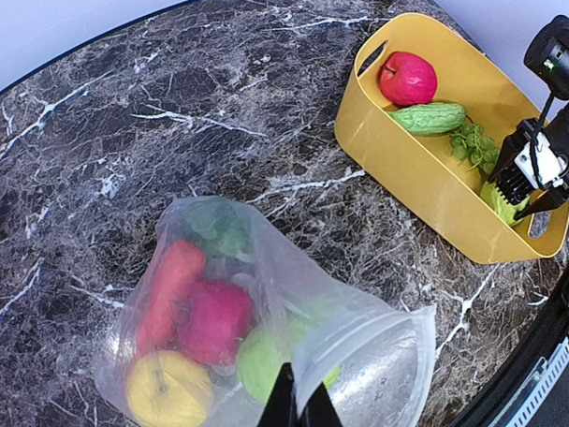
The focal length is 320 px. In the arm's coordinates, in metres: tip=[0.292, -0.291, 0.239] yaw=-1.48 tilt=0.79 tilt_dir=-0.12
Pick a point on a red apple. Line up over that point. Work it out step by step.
Red apple: pixel (408, 78)
Spot straight below the gripper: (250, 335)
Error right in the image ~ 0.182 m
Error up in the image ~ 0.295 m
Image right, in the arm's axes = (cos(yaw), sin(yaw)) = (cos(-1.48), sin(-1.48)) = (0.091, -0.996)
Image up, in the arm's axes = (-sin(yaw), cos(yaw)) = (0.996, 0.091)
Move = error right * image right + error up * image up = 0.182 * (0.091, -0.996) + 0.295 * (0.996, 0.091) = (0.310, -0.154) m
Goal = tip + move = (0.292, -0.291) + (0.310, -0.154) = (0.602, -0.445) m
Length of the move = sqrt(0.310**2 + (-0.154)**2) = 0.346 m
Lined up before moving (within 0.02 m)? 0.346 >= 0.02, so no
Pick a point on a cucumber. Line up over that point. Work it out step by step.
Cucumber: pixel (431, 118)
Spot straight below the gripper: (250, 335)
Error right in the image ~ 0.220 m
Error up in the image ~ 0.251 m
Image right, in the arm's axes = (cos(yaw), sin(yaw)) = (cos(-1.48), sin(-1.48)) = (0.091, -0.996)
Image up, in the arm's axes = (-sin(yaw), cos(yaw)) = (0.996, 0.091)
Move = error right * image right + error up * image up = 0.220 * (0.091, -0.996) + 0.251 * (0.996, 0.091) = (0.270, -0.196) m
Goal = tip + move = (0.292, -0.291) + (0.270, -0.196) = (0.562, -0.487) m
Length of the move = sqrt(0.270**2 + (-0.196)**2) = 0.334 m
Lined up before moving (within 0.02 m)? 0.334 >= 0.02, so no
